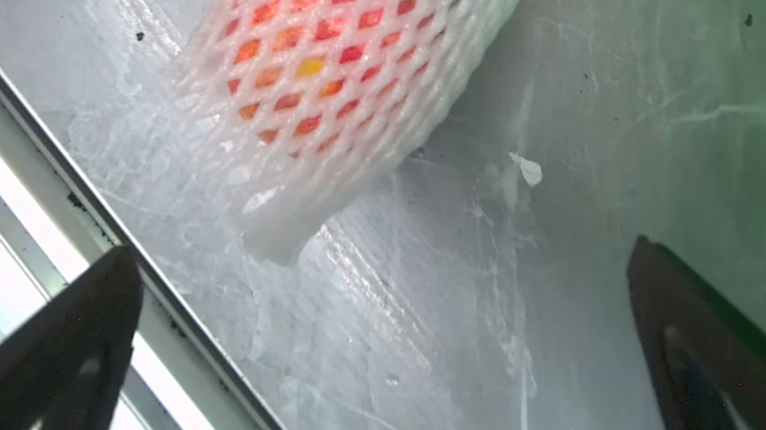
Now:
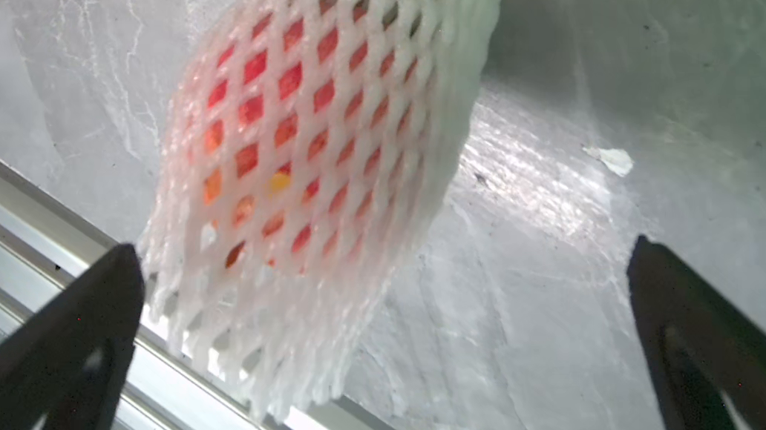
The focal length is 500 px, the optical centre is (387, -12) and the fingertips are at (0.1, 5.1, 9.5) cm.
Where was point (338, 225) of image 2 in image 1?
[341, 130]
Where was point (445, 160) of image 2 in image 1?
[428, 118]
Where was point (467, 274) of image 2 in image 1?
[375, 233]
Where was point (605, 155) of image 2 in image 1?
[524, 164]
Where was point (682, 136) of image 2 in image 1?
[583, 168]
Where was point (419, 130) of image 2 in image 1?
[426, 84]
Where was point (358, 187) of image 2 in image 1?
[367, 106]
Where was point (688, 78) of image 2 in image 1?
[601, 125]
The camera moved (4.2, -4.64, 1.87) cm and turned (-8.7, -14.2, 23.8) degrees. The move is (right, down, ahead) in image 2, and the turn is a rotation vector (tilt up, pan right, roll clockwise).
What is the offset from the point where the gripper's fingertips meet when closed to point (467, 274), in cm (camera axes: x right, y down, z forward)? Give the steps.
Match in image 1: (375, 233)
Lens distortion: small
Corrected for the turn = (375, 233) rotated by (8.7, 14.2, -23.8) degrees = (579, 115)
Parallax in y = 115 - 274 = -159 px
Pixels from centre = 115 - (-12) = 127 px
Depth = (focal length · move down - pixels from centre · move ahead) / parallax = (500 · (-4.64) - 127 · 1.87) / (-159) = (-2320 - 237.49) / (-159) = -2557.49 / (-159) = 16.1 cm
Right of the camera ≈ 2.6 cm
Down from the camera ≈ 8.6 cm
From the fingertips = (right, down, depth) - fingertips = (2.6, 8.6, 16.1) - (0.1, 5.1, 9.5) = (2.5, 3.5, 6.6) cm
Between the fingers? no
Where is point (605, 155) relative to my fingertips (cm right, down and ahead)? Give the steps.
Match in image 1: (524, 164)
Lens distortion: small
Corrected for the turn = (524, 164) rotated by (8.7, 14.2, -23.8) degrees = (711, -2)
Parallax in y = -2 - 155 = -157 px
Pixels from centre = -2 - (-12) = 10 px
Depth = (focal length · move down - pixels from centre · move ahead) / parallax = (500 · (-4.64) - 10 · 1.87) / (-157) = (-2320 - 18.7) / (-157) = -2338.7 / (-157) = 14.9 cm
Right of the camera ≈ 6.5 cm
Down from the camera ≈ 4.6 cm
From the fingertips = (right, down, depth) - fingertips = (6.5, 4.6, 14.9) - (0.1, 5.1, 9.5) = (6.4, -0.5, 5.4) cm
Between the fingers? no
